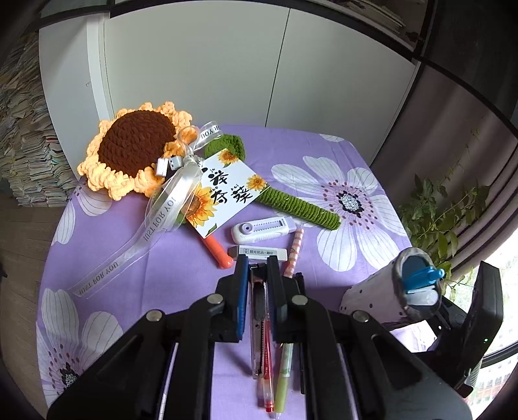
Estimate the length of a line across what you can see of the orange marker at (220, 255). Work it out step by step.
Real size ≈ 4.3 cm
Edges: (208, 236), (229, 268)
Size in pixels = sqrt((229 - 208)^2 + (268 - 236)^2) = 38 px
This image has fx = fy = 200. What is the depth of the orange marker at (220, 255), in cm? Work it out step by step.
Distance from the camera = focal length * real size / size in pixels = 200 * 4.3 / 38 = 22.6 cm
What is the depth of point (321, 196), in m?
0.301
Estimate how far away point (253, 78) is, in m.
0.481
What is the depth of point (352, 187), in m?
0.331
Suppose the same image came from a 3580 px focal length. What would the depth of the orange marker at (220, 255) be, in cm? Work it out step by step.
Distance from the camera = focal length * real size / size in pixels = 3580 * 4.3 / 38 = 405.1 cm
